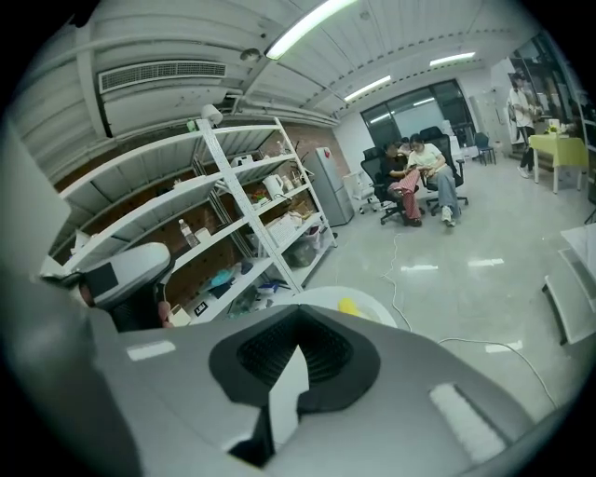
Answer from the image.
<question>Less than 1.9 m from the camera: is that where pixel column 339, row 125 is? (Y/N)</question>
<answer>N</answer>
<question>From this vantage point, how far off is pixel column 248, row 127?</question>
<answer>About 1.17 m</answer>
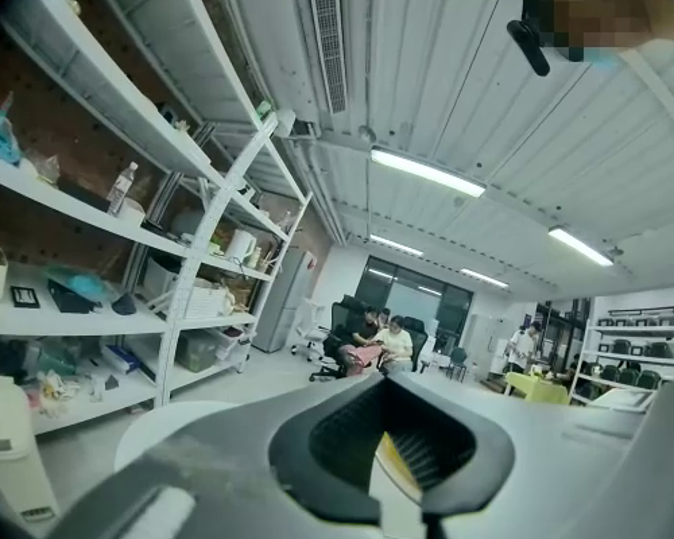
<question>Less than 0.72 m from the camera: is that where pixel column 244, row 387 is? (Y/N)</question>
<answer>N</answer>
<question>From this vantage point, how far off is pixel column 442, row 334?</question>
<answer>About 4.32 m</answer>
